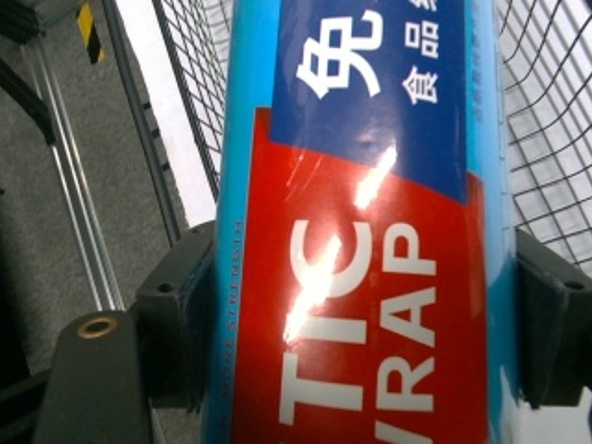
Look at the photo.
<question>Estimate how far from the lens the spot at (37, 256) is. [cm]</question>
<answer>about 111.0 cm</answer>
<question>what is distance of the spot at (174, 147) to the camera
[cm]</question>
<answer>about 26.3 cm</answer>
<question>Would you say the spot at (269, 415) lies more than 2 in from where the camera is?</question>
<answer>yes</answer>
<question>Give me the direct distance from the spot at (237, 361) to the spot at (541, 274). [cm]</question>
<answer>about 5.7 cm</answer>
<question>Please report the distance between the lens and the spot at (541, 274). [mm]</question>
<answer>about 72 mm</answer>
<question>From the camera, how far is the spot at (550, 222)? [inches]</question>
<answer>about 7.5 in</answer>
